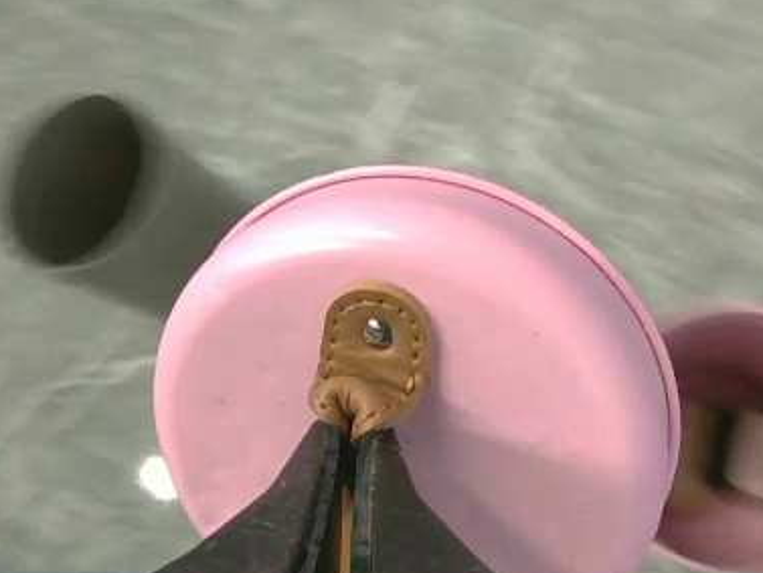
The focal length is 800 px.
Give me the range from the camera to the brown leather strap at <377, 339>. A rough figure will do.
14 cm
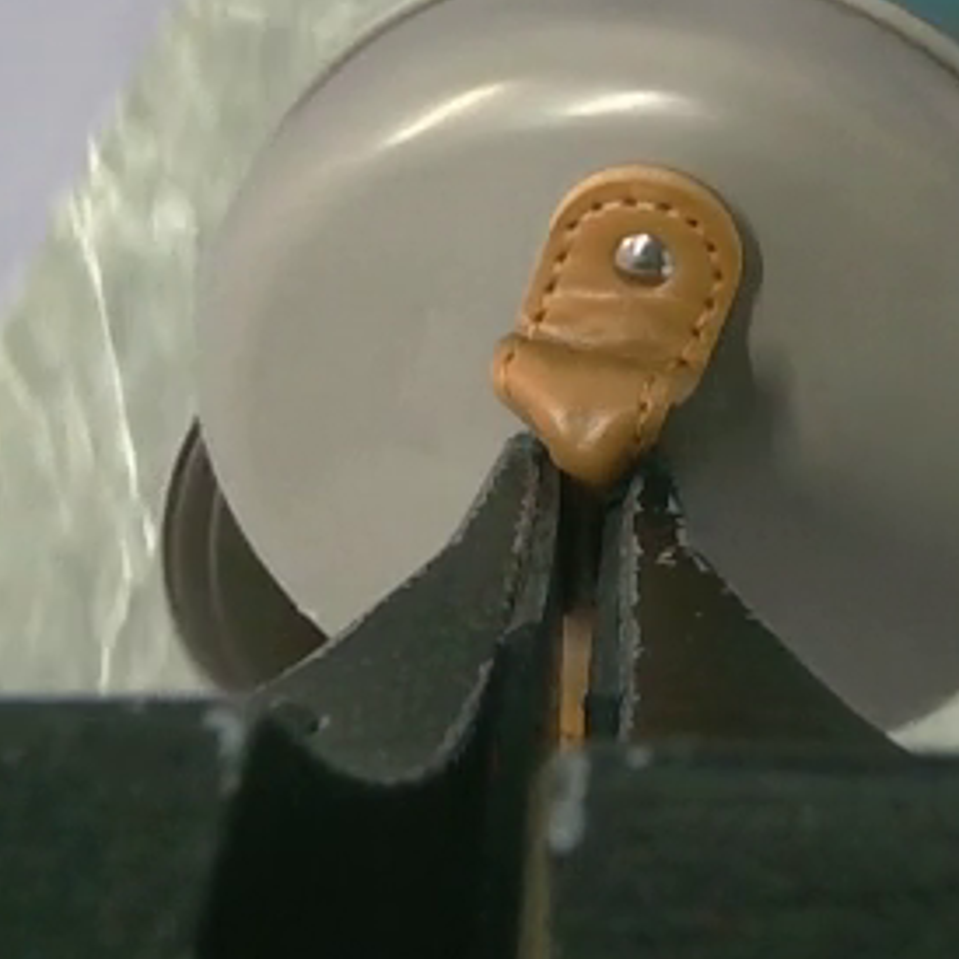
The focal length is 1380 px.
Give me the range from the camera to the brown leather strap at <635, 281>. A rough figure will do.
13 cm
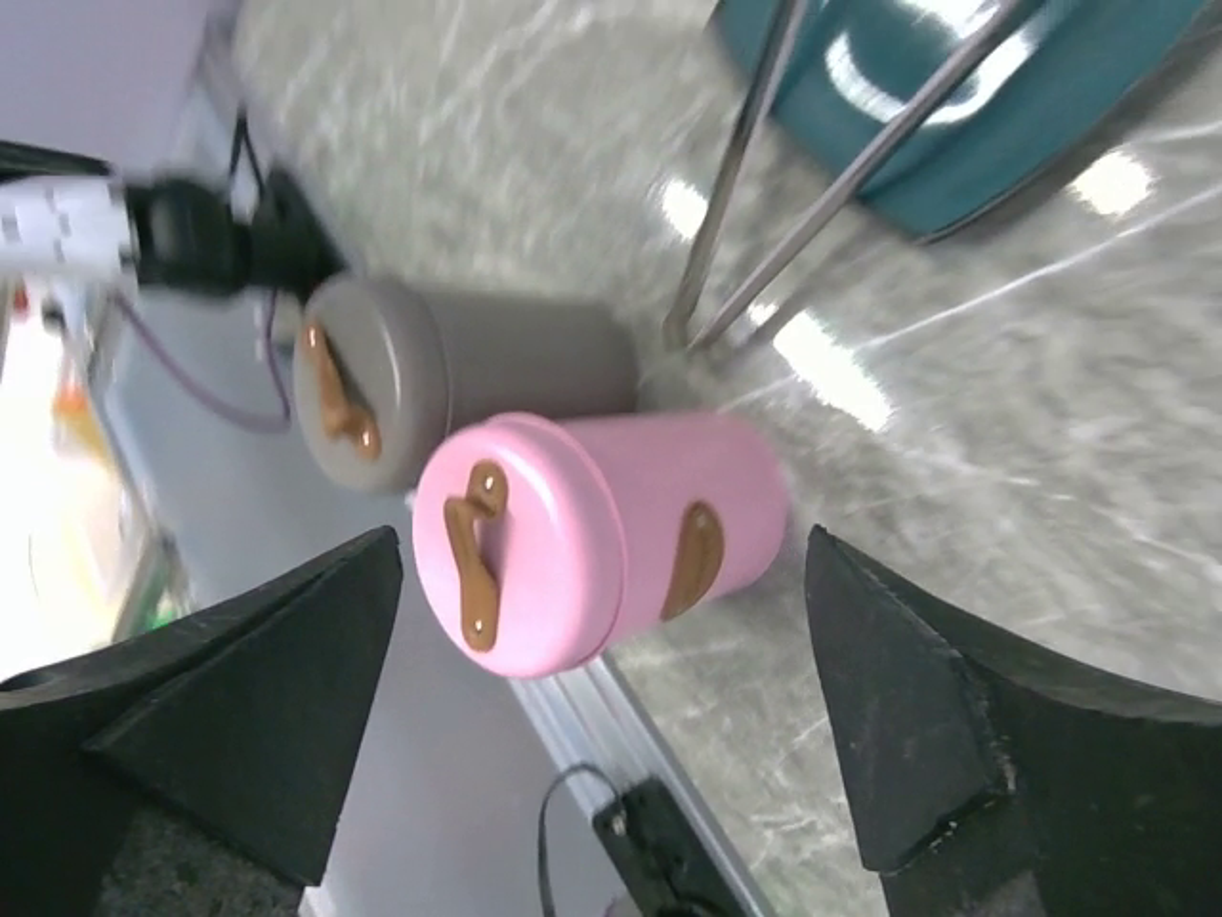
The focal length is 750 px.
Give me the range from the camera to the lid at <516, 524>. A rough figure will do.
29 cm
